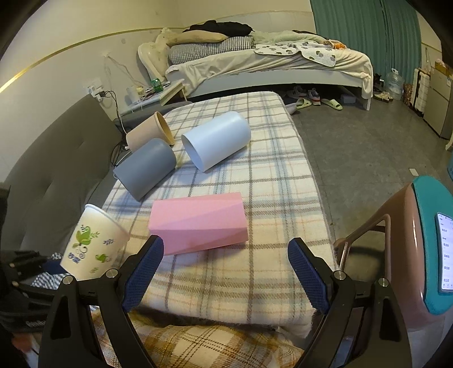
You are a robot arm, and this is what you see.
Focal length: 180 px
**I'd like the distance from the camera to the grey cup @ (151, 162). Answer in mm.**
about 263 mm

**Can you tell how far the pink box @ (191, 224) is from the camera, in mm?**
about 161 mm

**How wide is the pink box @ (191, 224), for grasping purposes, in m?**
about 0.055 m

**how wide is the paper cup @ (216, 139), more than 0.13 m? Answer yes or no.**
no

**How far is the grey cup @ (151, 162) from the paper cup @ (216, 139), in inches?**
about 4.3 in

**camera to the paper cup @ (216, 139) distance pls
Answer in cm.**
about 25.4 cm

